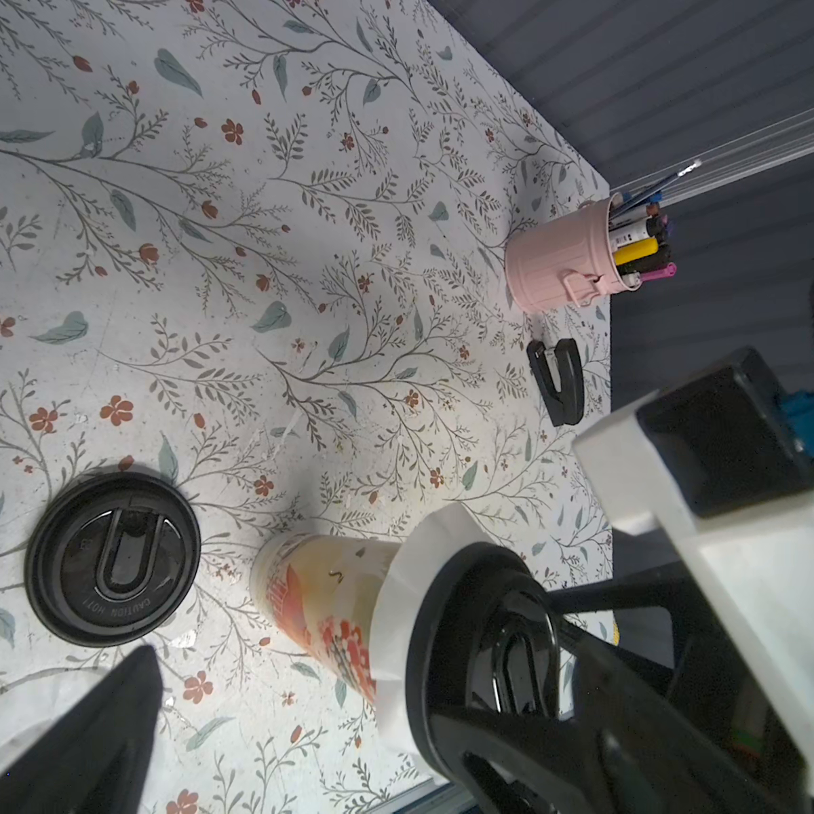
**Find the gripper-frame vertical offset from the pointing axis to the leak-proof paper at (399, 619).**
5.7 cm down

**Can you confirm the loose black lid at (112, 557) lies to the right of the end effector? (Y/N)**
N

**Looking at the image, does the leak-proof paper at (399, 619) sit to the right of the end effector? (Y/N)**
Y

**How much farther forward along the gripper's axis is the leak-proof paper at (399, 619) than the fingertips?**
about 5.8 cm

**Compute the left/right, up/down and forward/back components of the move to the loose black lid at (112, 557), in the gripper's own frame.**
13.5 cm left, 9.1 cm down and 12.4 cm forward

